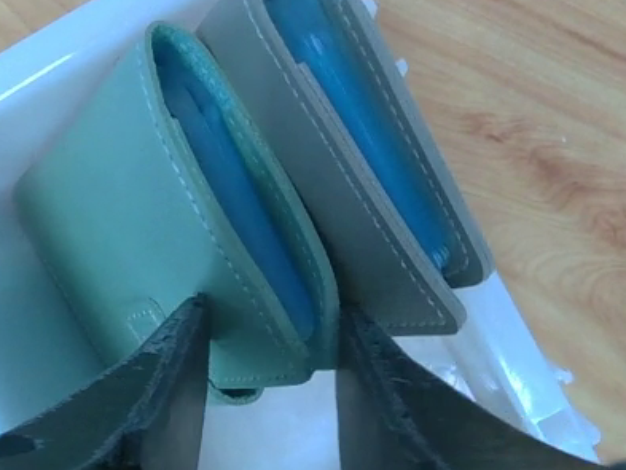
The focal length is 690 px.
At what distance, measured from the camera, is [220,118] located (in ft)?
0.42

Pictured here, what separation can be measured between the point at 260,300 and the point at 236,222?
1.6 centimetres

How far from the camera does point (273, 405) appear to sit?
0.22 m

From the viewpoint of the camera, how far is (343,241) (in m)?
0.13

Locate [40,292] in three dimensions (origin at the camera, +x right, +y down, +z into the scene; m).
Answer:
(-0.076, 0.016, 0.189)

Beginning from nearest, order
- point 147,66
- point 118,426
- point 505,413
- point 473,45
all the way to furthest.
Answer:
point 118,426 < point 147,66 < point 505,413 < point 473,45

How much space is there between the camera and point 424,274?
0.13 metres

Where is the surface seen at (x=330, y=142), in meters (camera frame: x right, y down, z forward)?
(0.003, -0.016, 0.123)

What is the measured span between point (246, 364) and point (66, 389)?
0.06 metres

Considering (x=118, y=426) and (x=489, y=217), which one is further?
(x=489, y=217)

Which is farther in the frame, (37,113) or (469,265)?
(37,113)

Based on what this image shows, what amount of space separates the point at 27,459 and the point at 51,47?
0.10m

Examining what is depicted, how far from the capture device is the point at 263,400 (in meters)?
0.22

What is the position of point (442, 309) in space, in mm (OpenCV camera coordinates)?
(24, 14, 129)

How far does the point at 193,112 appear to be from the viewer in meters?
0.13

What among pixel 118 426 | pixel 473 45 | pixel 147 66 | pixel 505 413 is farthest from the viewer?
pixel 473 45

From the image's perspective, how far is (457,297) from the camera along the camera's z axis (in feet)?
0.47

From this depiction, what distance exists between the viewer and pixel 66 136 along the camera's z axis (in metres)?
0.15

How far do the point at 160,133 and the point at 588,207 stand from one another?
5.73 inches

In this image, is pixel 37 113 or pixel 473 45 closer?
pixel 37 113

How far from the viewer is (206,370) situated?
144 millimetres

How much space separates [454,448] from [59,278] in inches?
5.73

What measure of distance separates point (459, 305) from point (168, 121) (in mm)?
64
